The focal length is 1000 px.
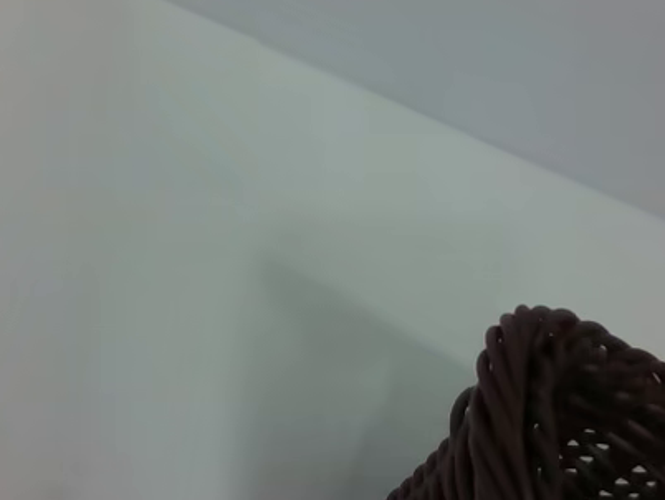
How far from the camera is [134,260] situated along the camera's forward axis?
1.067 ft

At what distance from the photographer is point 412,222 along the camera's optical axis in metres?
0.423

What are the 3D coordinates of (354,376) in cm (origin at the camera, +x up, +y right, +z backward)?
(-4.5, 0.8, -35.7)

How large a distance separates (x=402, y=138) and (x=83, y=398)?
0.699ft

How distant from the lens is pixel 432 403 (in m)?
0.374

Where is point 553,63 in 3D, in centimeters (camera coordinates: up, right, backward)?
(8.0, 9.4, -44.6)

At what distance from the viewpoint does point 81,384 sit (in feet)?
0.948

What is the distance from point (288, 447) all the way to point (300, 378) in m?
0.028

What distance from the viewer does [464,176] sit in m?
0.462

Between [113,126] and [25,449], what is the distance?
0.420ft

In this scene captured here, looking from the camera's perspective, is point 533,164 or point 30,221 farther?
point 533,164

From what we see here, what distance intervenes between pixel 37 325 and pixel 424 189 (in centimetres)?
20.1

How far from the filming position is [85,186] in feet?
1.080

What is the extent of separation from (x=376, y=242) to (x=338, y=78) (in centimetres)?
8.4

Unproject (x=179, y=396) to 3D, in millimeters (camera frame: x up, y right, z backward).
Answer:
(-45, -47, -307)

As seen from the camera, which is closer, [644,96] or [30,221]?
[30,221]

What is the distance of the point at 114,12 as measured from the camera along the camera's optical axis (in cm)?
38.3

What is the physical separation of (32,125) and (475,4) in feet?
0.617

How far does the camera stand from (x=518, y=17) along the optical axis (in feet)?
1.389

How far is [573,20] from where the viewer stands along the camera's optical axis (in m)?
0.427

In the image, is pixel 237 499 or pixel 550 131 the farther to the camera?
pixel 550 131
